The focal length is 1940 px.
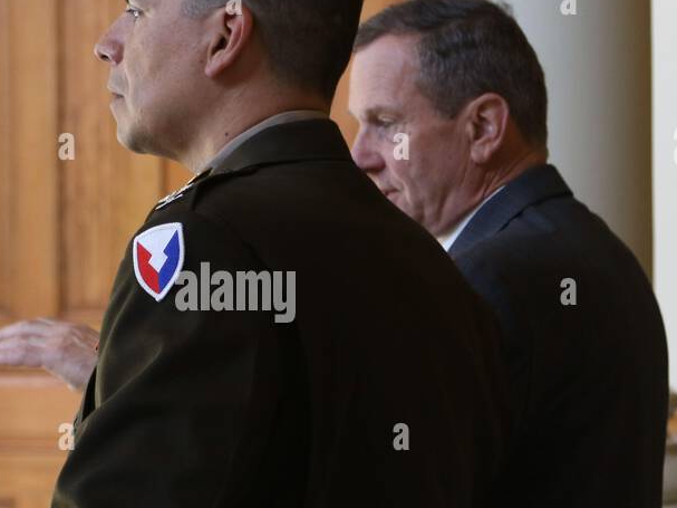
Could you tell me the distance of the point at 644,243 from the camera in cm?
265

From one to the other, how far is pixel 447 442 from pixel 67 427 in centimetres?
104

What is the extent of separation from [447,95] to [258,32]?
0.56 m

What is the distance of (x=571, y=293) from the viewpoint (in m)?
1.85

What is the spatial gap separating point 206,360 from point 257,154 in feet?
0.66

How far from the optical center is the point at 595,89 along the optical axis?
2.60 metres

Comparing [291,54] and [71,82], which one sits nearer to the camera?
[291,54]

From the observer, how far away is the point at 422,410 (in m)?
1.40

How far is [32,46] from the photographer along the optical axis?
605 cm

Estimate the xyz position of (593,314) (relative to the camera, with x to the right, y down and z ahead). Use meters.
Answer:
(0.24, 0.06, 1.86)

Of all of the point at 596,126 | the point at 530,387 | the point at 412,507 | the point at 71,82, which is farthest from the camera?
the point at 71,82

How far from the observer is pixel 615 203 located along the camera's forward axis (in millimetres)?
2605

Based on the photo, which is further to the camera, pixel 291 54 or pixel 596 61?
pixel 596 61

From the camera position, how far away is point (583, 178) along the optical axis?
259 centimetres

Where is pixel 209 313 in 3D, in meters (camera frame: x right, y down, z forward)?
(-0.08, 0.04, 1.24)

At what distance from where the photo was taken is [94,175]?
6010mm

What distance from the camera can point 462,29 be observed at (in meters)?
1.96

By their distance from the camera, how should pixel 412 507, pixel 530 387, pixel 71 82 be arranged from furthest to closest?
pixel 71 82 → pixel 530 387 → pixel 412 507

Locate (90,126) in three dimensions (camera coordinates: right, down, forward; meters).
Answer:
(-0.77, -0.39, 6.01)

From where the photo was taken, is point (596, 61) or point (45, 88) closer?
point (596, 61)

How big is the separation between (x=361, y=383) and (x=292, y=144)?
0.19 meters

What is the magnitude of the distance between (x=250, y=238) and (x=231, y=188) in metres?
0.05

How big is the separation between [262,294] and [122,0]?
4.64m
